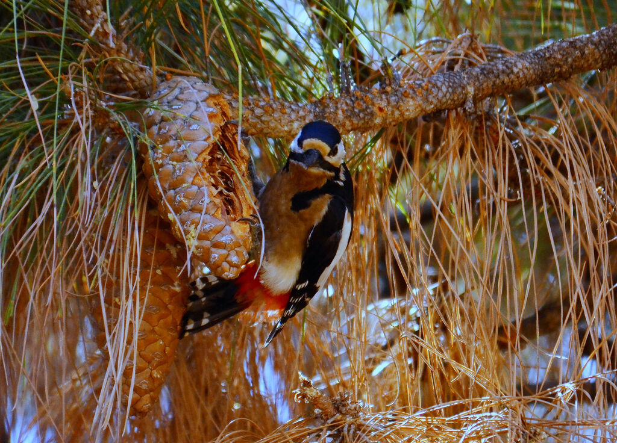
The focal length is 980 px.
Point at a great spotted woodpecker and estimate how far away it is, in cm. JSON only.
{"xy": [287, 236], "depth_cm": 77.3}
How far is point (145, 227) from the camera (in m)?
0.648
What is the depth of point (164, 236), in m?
0.655
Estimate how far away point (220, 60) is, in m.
0.721
